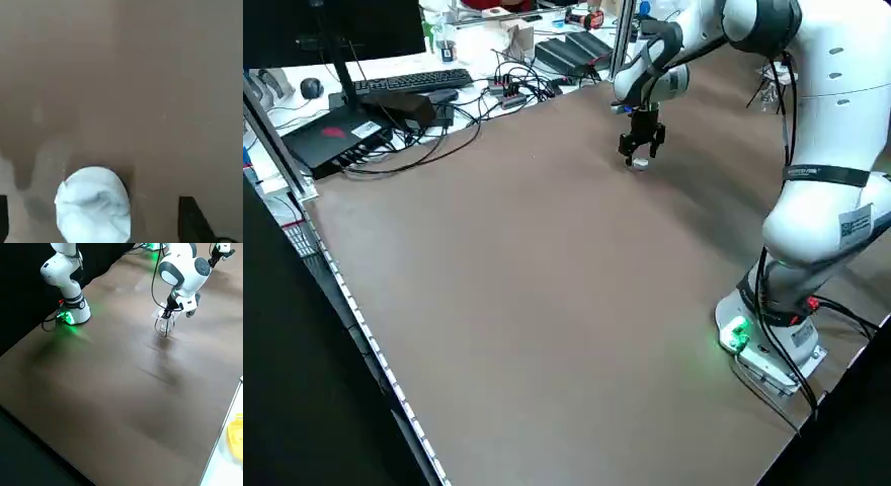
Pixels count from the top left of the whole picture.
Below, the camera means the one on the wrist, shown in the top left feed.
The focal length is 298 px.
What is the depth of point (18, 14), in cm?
13.6
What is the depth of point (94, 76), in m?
0.14
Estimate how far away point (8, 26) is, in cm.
13.8
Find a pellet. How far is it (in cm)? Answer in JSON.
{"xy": [92, 220], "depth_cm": 14.8}
